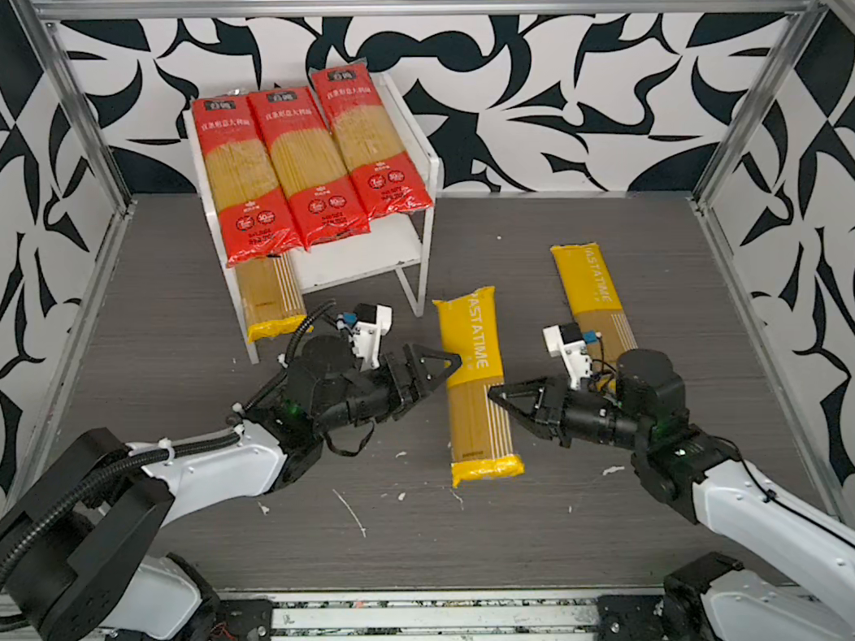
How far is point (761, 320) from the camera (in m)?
1.112
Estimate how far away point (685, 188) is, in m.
1.293
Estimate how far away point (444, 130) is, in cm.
117.1
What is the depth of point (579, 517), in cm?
85.2
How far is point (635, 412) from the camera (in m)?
0.668
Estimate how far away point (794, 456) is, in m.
0.912
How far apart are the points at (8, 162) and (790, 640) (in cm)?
111.6
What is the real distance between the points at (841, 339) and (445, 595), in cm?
68.8
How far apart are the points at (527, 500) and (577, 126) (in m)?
0.693
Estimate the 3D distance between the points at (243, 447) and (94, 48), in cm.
77.1
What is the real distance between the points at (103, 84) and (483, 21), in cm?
67.0
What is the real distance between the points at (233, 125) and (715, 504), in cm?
69.7
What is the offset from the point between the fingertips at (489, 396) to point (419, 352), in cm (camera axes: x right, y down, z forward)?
-9.2, -6.3, -4.4
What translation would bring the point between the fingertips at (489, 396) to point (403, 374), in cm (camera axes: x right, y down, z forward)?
-11.2, -3.8, -5.9
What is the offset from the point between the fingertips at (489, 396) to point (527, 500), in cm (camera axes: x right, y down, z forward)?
6.4, 16.2, 7.2
